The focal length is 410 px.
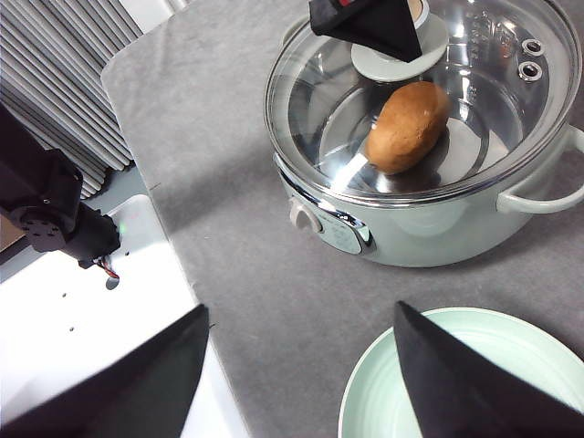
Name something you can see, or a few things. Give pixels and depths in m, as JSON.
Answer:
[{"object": "orange-brown potato", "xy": [408, 128], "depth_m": 0.352}]

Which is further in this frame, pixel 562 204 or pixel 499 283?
pixel 499 283

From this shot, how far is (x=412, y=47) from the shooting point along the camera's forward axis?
289 mm

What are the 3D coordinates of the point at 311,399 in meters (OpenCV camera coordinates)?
(0.010, 0.163, 0.372)

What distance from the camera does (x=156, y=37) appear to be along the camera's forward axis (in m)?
0.709

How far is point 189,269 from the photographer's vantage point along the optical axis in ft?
1.559

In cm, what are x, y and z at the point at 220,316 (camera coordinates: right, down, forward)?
(-8.4, 10.4, 43.7)

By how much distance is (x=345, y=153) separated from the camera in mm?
435

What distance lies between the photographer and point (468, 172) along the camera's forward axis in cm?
39.4

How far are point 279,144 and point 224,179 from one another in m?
0.188

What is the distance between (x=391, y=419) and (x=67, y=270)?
42.9cm

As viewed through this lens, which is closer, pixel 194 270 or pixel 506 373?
pixel 506 373

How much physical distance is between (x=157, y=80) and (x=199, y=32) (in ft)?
0.358

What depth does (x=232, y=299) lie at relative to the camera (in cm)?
44.1

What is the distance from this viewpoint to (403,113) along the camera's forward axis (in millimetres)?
357

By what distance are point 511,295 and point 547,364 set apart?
63mm

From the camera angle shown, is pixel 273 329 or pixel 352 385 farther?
pixel 273 329

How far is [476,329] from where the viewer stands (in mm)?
344
